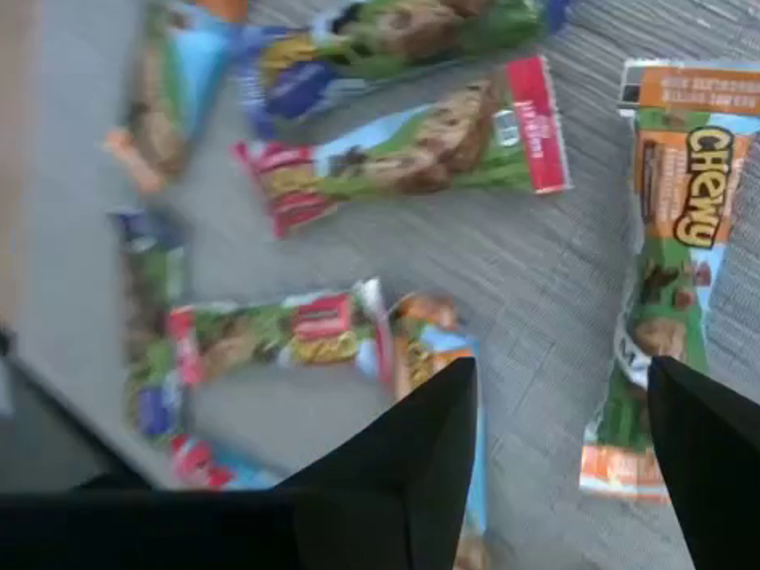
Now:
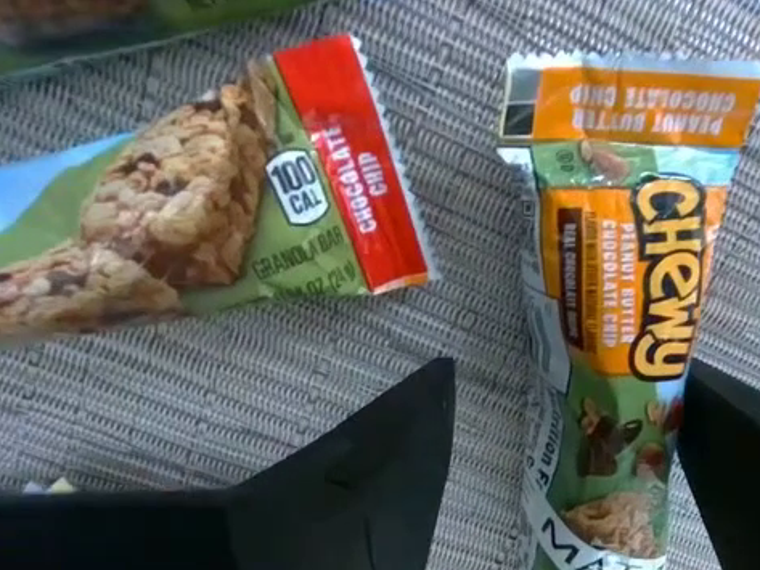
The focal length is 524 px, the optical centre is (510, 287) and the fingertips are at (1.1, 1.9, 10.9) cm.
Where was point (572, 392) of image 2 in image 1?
[643, 254]
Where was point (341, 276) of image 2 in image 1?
[520, 177]
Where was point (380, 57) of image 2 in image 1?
[558, 67]
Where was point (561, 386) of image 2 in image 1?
[638, 251]
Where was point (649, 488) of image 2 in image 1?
[684, 320]
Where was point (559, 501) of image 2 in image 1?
[630, 323]
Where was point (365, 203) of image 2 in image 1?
[538, 141]
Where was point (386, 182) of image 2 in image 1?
[550, 131]
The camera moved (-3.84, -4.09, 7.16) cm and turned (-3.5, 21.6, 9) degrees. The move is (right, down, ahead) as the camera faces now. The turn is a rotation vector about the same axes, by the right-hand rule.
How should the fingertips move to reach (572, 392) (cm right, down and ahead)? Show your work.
In image 1: (643, 254)
Lens distortion: small
Corrected for the turn = (643, 254) rotated by (3.5, -21.6, -9) degrees = (434, 218)
Shift in y = 218 − 392 = -174 px
Pixels from centre = 218 − 287 = -69 px
Depth = (focal length × move down − pixels from centre × move ahead) ÷ shift = (524 × (-4.09) − (-69) × 7.16) ÷ (-174) = (-2143.16 − (-494.04)) ÷ (-174) = -1649.12 ÷ (-174) = 9.5 cm
Right of the camera = (x − centre x) × depth ÷ focal length = (572 − 510) × 9.5 ÷ 524 = 1.1 cm
Down from the camera = (y − centre y) × depth ÷ focal length = (392 − 287) × 9.5 ÷ 524 = 1.9 cm
From the fingertips = (right, down, depth) − fingertips = (1.1, 1.9, 9.5) − (1.1, 1.9, 10.9) = (0.0, 0.0, -1.4) cm
Is that point where the fingertips would close? yes
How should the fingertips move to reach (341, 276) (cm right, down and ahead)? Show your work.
In image 1: (520, 177)
Lens distortion: small
Corrected for the turn = (520, 177) rotated by (3.5, -21.6, -9) degrees = (291, 150)
Shift in y = 150 − 276 = -126 px
Pixels from centre = 150 − 287 = -137 px
Depth = (focal length × move down − pixels from centre × move ahead) ÷ shift = (524 × (-4.09) − (-137) × 7.16) ÷ (-126) = (-2143.16 − (-980.92)) ÷ (-126) = -1162.24 ÷ (-126) = 9.2 cm
Right of the camera = (x − centre x) × depth ÷ focal length = (341 − 510) × 9.2 ÷ 524 = -3.0 cm
Down from the camera = (y − centre y) × depth ÷ focal length = (276 − 287) × 9.2 ÷ 524 = -0.2 cm
From the fingertips = (right, down, depth) − fingertips = (-3.0, -0.2, 9.2) − (1.1, 1.9, 10.9) = (-4.1, -2.1, -1.7) cm
Is that point where the fingertips would close? no
